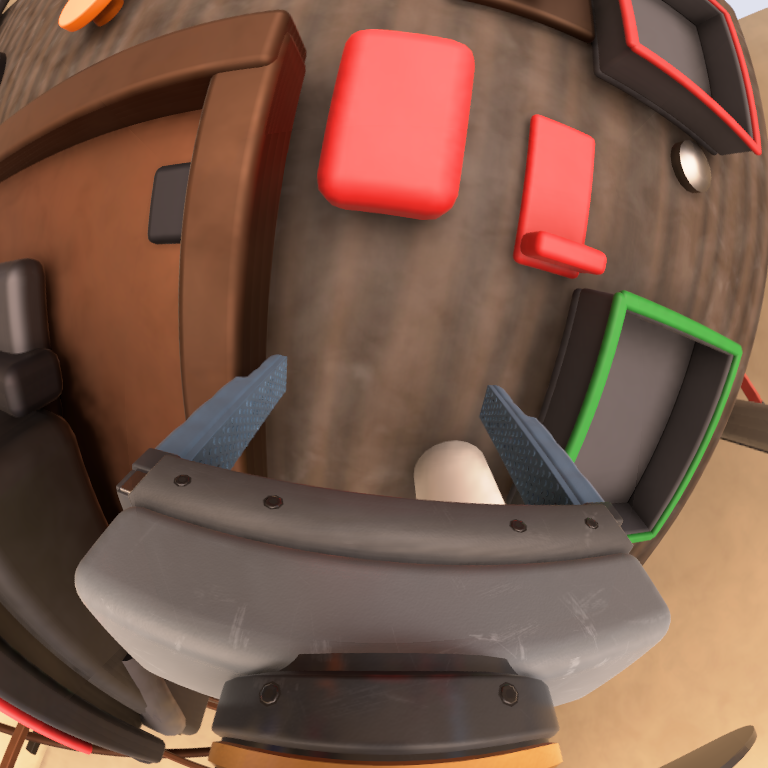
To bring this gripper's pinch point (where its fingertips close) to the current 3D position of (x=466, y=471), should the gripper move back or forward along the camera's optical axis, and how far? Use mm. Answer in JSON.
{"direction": "forward", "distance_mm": 34}

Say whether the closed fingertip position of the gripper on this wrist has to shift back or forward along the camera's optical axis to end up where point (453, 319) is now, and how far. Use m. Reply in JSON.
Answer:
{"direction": "forward", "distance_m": 0.039}

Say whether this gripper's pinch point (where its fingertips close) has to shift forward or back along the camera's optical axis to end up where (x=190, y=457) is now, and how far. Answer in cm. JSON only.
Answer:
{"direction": "back", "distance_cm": 11.6}

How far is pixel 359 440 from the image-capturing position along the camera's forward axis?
0.941 feet

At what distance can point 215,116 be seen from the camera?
121 millimetres

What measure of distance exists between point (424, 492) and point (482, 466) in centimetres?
5.3

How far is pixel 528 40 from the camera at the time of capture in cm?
15.2

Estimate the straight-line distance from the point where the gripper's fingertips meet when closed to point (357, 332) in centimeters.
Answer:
6.5

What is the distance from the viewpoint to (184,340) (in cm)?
16.8

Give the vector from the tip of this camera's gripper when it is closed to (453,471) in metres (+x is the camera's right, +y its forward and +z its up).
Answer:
(0.052, 0.037, -0.065)

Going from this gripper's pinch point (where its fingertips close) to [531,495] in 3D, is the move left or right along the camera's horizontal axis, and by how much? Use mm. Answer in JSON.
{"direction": "right", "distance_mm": 62}

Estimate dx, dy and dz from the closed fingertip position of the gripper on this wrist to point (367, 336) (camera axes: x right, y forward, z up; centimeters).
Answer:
(-1.4, 4.5, 3.9)

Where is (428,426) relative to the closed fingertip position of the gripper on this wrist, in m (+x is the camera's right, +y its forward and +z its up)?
(0.037, 0.073, -0.034)

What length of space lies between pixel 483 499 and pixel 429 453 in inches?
3.12

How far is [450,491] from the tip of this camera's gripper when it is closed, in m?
0.090

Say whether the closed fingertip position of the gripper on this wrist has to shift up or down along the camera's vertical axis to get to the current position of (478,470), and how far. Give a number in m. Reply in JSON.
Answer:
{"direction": "down", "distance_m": 0.066}

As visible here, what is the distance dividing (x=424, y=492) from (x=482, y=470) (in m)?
0.050

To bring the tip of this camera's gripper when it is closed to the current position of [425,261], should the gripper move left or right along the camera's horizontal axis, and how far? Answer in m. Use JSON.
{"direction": "right", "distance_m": 0.029}

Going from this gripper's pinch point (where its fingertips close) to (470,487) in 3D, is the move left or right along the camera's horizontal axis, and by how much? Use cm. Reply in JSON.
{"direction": "right", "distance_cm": 6.1}

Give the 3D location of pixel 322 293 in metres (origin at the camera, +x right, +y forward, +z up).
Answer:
(-0.047, 0.241, 0.069)
